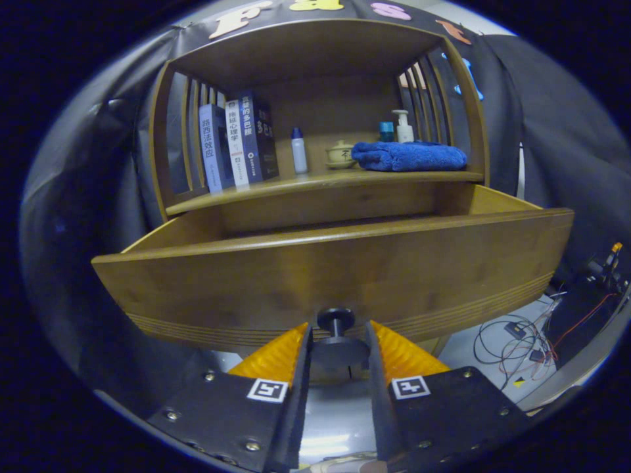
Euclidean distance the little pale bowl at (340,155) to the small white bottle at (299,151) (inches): 4.0
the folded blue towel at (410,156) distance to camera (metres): 0.282
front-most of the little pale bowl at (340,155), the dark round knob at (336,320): dark round knob
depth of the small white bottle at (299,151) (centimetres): 48.9
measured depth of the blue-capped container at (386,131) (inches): 18.9
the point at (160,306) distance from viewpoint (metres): 0.163
